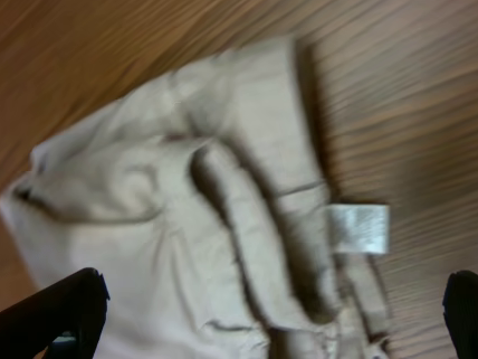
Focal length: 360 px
1. Test item: indicate whether the cloth at column 170, row 196 is located left or right of the gripper. Answer in a sentence.
Measured against the claw, the cloth at column 170, row 196 lies left.
2. In the direction the fingers point, how far is the tag at column 361, row 220 ahead of the jaws (mm)? Answer in a sentence.
The tag at column 361, row 220 lies ahead of the gripper tips, along the gripper axis, by 155 mm.
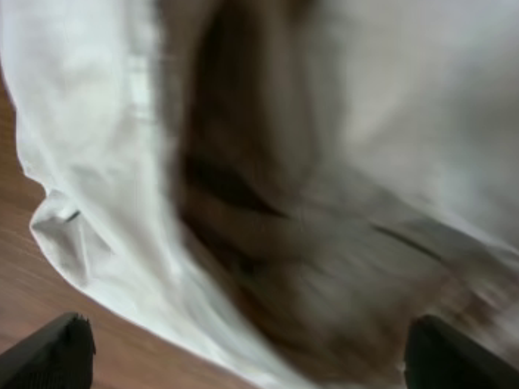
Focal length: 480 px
3. Test item: indicate whether the cloth at column 364, row 100 is located left or right of the gripper. Answer in a sentence.
Measured against the claw, the cloth at column 364, row 100 lies right.
4. In the direction the fingers point, how far is the cloth at column 364, row 100 ahead of the jaws (mm)? Answer in a sentence.
The cloth at column 364, row 100 lies ahead of the gripper tips, along the gripper axis, by 115 mm.
